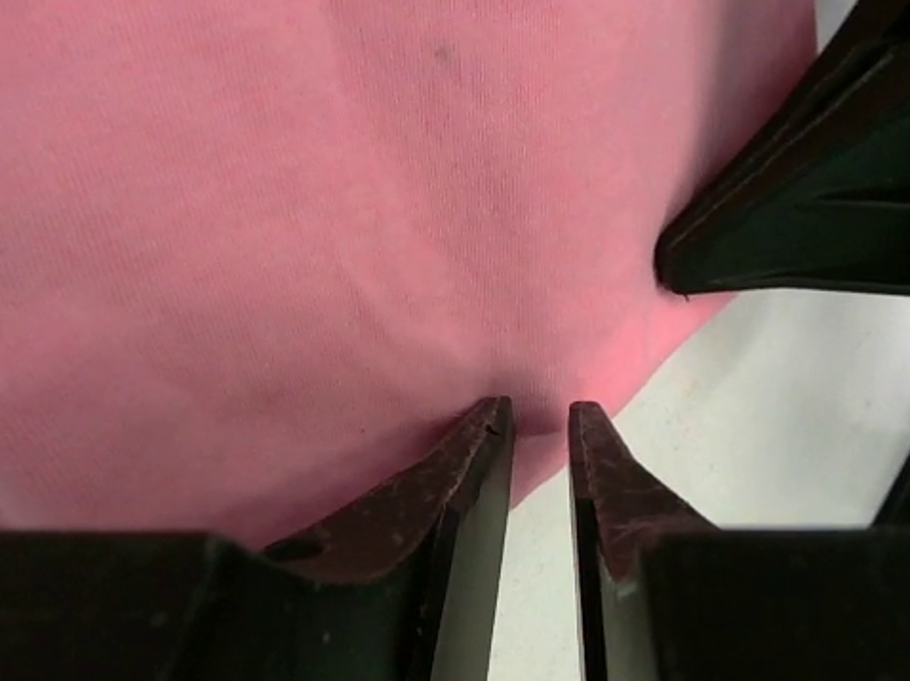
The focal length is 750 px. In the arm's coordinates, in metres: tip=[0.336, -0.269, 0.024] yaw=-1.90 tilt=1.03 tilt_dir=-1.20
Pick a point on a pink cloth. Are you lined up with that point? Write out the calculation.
Pink cloth: at (337, 145)
Where the gripper would land, going straight down: (498, 404)
Gap right in the picture ≈ -0.034 m
Gap up in the picture ≈ 0.054 m
Picture right, in the arm's axes = (cos(yaw), sin(yaw)) = (cos(-1.90), sin(-1.90)) = (-0.323, -0.946)
Picture up, in the arm's axes = (-sin(yaw), cos(yaw)) = (0.946, -0.323)
Move = gap right × picture right + gap up × picture up = -0.034 × (-0.323, -0.946) + 0.054 × (0.946, -0.323) = (0.062, 0.015) m
Goal = tip + move = (0.336, -0.269) + (0.062, 0.015) = (0.398, -0.254) m
Length of the move = √(0.062² + 0.015²) = 0.064 m
Lined up (within 0.02 m)? 0.064 ≥ 0.02, so no
